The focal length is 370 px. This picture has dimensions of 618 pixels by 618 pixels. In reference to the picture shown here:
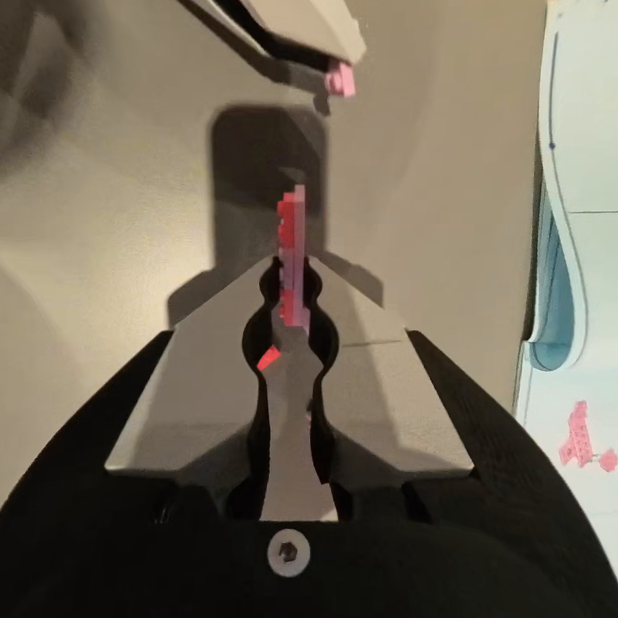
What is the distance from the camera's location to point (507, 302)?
18.8 centimetres

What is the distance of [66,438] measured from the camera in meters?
0.069

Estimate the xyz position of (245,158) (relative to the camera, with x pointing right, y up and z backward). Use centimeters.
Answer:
(-2.7, 6.2, -15.0)

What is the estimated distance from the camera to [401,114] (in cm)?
16.0

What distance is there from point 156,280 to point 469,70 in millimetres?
163

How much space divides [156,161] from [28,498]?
0.124 m

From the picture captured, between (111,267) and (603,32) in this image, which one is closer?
(111,267)

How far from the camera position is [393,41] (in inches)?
6.04

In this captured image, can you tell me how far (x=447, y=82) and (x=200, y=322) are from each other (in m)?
0.149

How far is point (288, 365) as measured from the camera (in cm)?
17.1

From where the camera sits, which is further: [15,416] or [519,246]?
[519,246]

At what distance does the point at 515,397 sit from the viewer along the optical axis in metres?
0.198

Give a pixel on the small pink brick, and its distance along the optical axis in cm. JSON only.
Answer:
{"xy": [341, 80], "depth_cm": 10.6}

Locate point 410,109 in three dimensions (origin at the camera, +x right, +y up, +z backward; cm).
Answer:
(4.3, 8.7, -16.0)

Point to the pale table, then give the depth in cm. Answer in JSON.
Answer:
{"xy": [88, 234], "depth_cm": 14.3}

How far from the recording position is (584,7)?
167 mm

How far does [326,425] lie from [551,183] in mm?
164

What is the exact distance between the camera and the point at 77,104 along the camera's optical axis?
13.4 centimetres

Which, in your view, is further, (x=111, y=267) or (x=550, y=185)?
(x=550, y=185)
